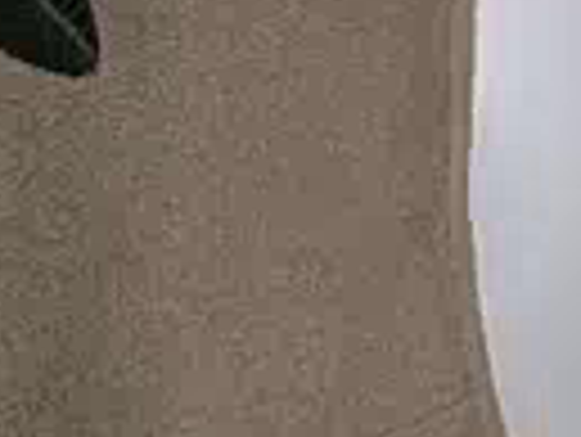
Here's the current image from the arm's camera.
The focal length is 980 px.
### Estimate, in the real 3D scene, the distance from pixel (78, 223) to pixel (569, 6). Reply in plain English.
In the real scene, pixel (78, 223) and pixel (569, 6) are separated by 7.5in, point to point.

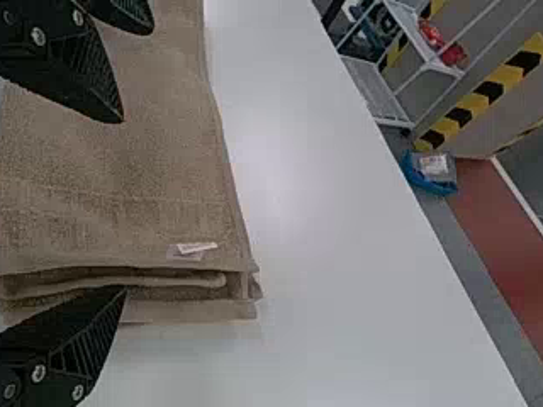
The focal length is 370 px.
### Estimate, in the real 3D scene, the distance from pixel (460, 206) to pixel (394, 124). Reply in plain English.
In the real scene, pixel (460, 206) and pixel (394, 124) are separated by 24.2in, point to point.

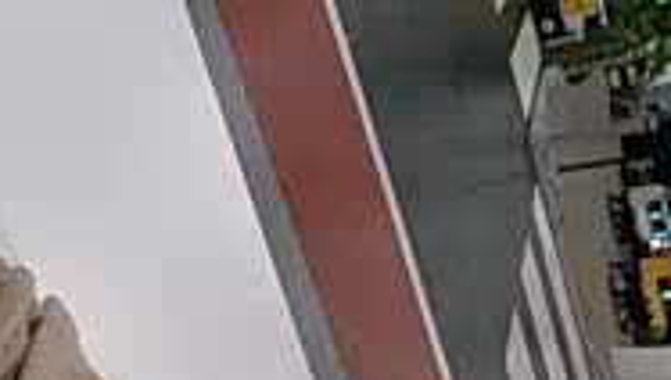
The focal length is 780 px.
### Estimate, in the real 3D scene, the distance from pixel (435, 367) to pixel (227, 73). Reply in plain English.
In the real scene, pixel (435, 367) and pixel (227, 73) are separated by 73.2in, point to point.

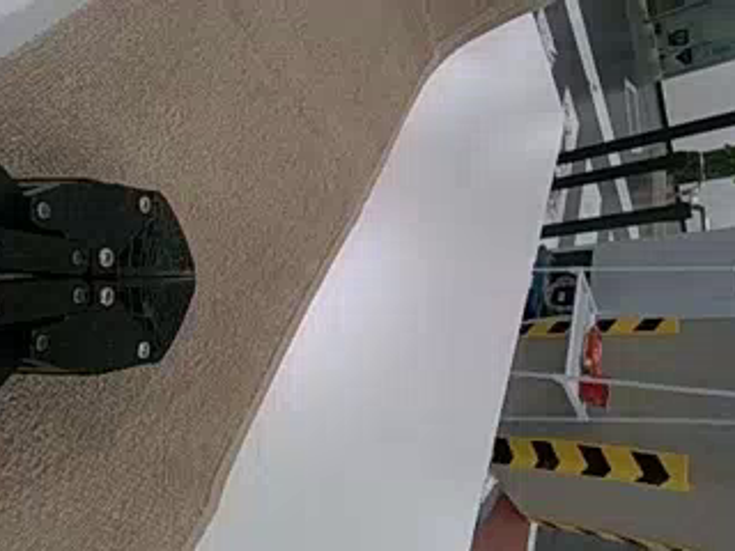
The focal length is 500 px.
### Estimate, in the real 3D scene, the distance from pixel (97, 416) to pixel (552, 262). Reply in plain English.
In the real scene, pixel (97, 416) and pixel (552, 262) are separated by 108.7in, point to point.

